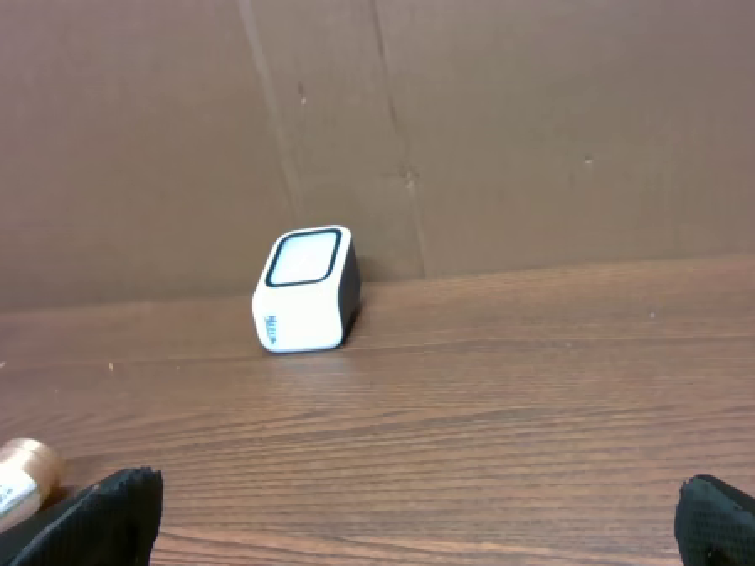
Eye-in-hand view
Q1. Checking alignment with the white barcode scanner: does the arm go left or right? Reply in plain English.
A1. Left.

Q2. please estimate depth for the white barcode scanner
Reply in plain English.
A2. 517 mm from the camera.

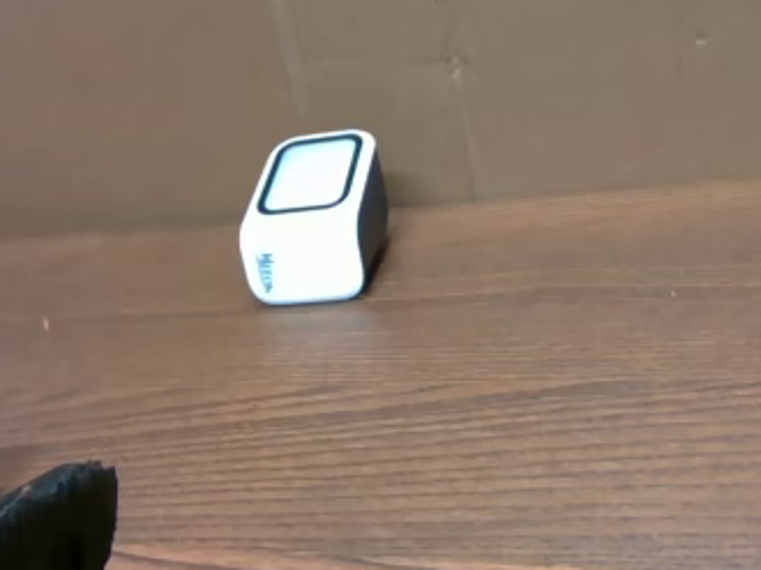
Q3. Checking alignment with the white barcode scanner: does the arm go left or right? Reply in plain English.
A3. Left.

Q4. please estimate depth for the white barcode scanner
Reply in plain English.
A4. 517 mm from the camera.

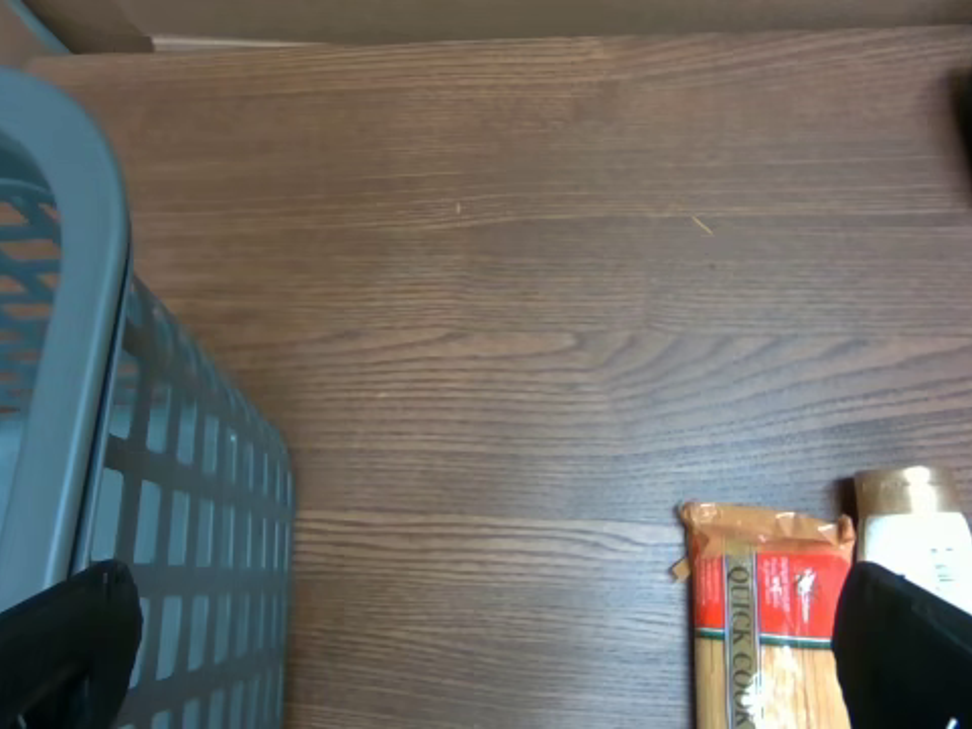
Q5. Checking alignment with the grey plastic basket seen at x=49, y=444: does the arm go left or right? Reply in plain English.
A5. Left.

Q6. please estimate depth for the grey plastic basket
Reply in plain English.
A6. 148 mm from the camera.

